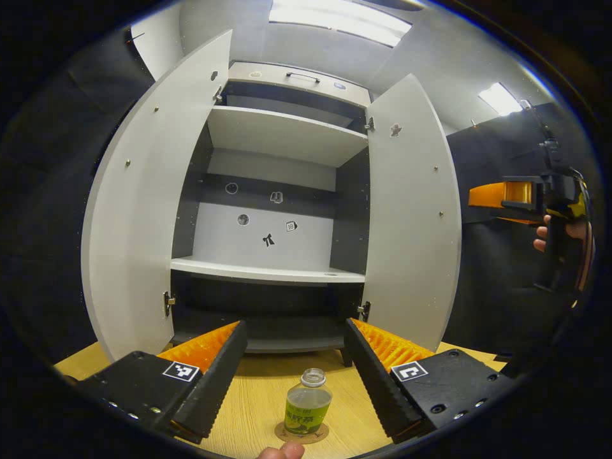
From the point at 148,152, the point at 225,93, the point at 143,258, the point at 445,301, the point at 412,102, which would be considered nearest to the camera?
the point at 148,152

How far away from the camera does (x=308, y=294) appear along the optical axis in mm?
693

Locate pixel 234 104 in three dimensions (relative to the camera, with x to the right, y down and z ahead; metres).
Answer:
(-0.250, -0.515, 0.575)

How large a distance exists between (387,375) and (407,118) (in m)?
0.530

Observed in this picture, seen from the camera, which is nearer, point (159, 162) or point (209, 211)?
point (159, 162)

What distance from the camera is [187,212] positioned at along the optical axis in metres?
0.481

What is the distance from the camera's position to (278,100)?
0.560 metres

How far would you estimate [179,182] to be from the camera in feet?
1.108

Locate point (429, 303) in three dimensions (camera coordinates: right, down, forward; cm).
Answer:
(21.6, 14.4, 28.3)

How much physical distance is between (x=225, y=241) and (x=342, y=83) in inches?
29.99

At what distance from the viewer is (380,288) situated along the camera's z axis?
1.386 ft

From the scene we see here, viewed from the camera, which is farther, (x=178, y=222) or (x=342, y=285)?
(x=342, y=285)

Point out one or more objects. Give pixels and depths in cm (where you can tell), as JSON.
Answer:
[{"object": "wooden tabletop", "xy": [253, 395]}, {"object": "coaster", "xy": [302, 440]}, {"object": "cabinet", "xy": [278, 191], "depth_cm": 70.0}, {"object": "bottle", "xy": [308, 403]}]

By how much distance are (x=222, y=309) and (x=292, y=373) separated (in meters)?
0.332

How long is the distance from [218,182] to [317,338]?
0.639 meters

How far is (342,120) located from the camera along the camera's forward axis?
2.145ft

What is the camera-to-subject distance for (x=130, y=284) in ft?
0.575

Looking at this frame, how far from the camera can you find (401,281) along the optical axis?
0.367 meters
